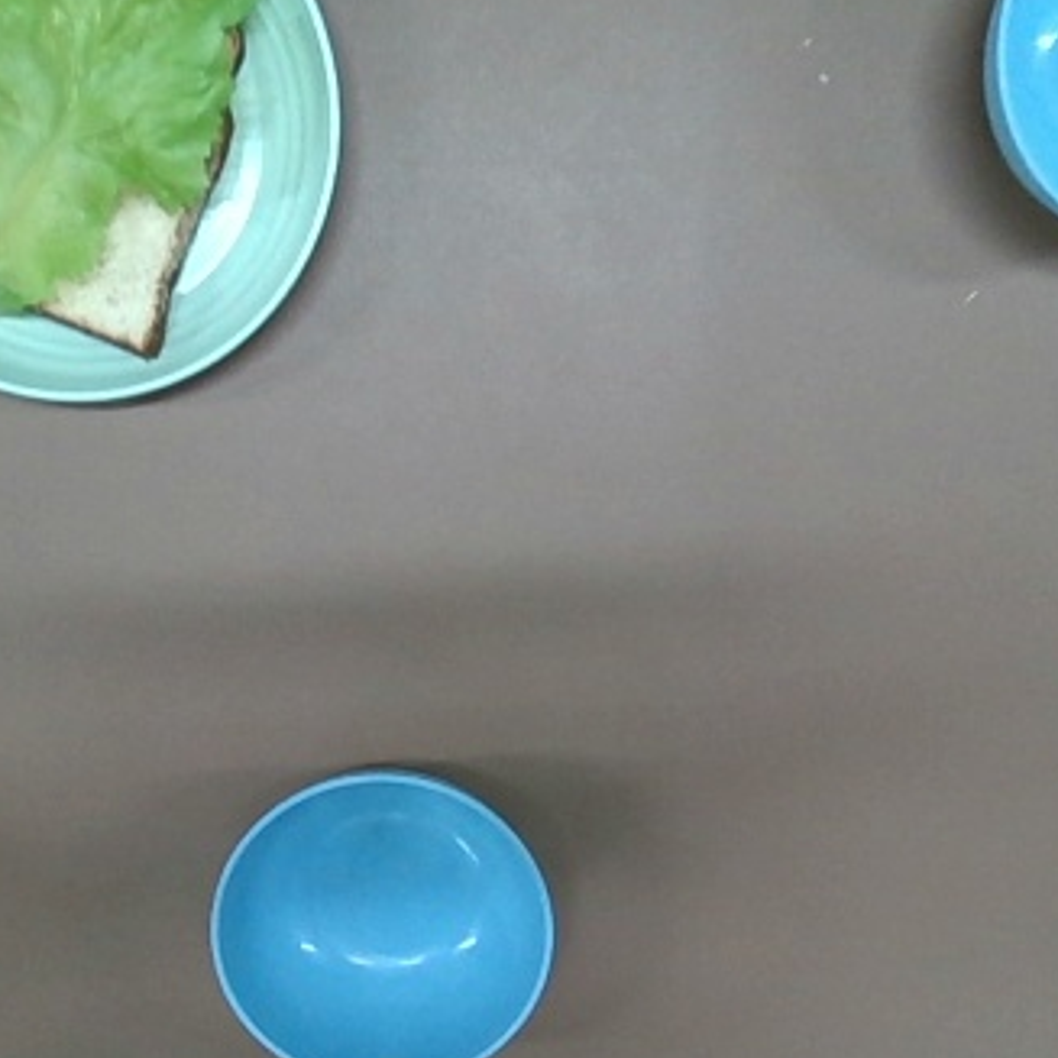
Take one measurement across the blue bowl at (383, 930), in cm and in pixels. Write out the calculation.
Physical size ≈ 13.7 cm
Opposite edges: (211, 930), (554, 930)
Size in the image = 554 - 211 = 343 px
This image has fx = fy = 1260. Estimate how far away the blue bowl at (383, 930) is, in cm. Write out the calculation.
Distance from the camera = focal length * physical size / size in the image = 1260 * 13.7 / 343 = 50.3 cm
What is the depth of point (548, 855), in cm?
53.9
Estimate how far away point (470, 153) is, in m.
0.463
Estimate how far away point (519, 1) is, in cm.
45.0
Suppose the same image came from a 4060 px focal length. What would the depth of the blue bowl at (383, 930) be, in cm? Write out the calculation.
Distance from the camera = focal length * physical size / size in the image = 4060 * 13.7 / 343 = 162.2 cm
